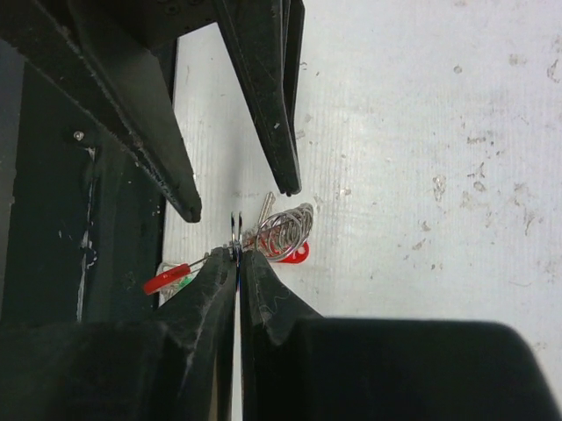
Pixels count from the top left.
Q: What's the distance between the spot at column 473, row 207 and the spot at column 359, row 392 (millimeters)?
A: 331 millimeters
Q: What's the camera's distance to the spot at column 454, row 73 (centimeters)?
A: 33.2 centimeters
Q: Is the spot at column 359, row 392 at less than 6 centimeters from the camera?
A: Yes
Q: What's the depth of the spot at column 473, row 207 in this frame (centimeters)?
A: 32.5 centimeters
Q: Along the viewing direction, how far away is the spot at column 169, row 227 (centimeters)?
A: 31.5 centimeters
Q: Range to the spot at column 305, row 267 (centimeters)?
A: 31.7 centimeters
